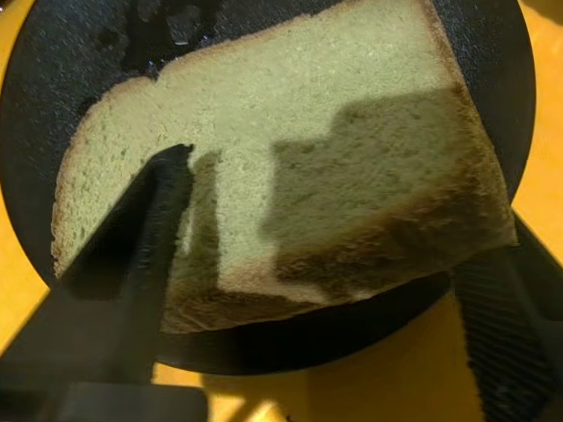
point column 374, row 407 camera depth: 6.6 inches
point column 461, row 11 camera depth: 6.7 inches
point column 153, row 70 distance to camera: 7.6 inches
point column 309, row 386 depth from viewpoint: 6.8 inches
